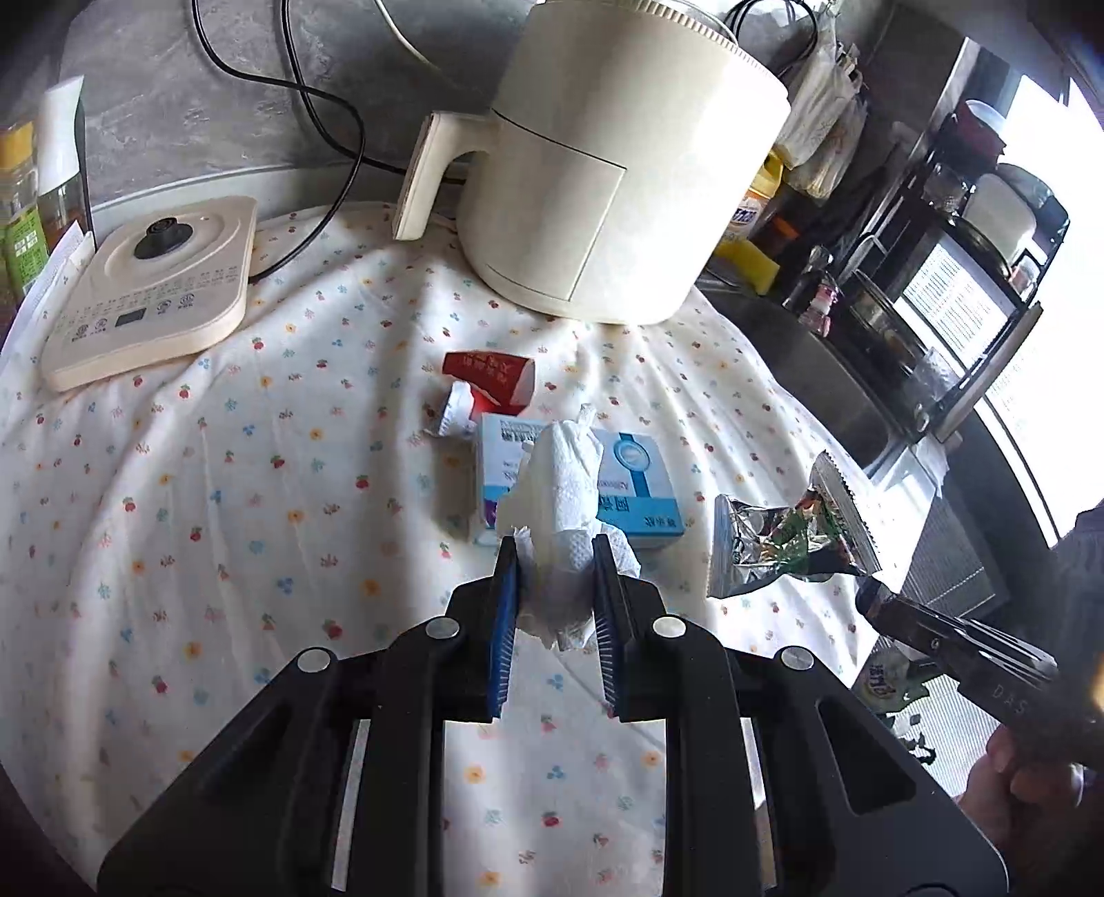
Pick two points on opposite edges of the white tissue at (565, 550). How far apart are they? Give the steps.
True span: about 5.9 cm
Opposite edges: (534, 442), (590, 635)
Span in the image = sqrt((590 - 534)^2 + (635 - 442)^2) = 201 px
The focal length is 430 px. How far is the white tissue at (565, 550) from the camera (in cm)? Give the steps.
Depth = focal length * true span / span in the image = 430 * 5.9 / 201 = 12.6 cm
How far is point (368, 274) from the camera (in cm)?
28.6
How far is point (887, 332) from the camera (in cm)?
51.7
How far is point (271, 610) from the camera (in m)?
0.136
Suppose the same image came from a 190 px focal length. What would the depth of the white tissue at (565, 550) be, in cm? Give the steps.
Depth = focal length * true span / span in the image = 190 * 5.9 / 201 = 5.6 cm
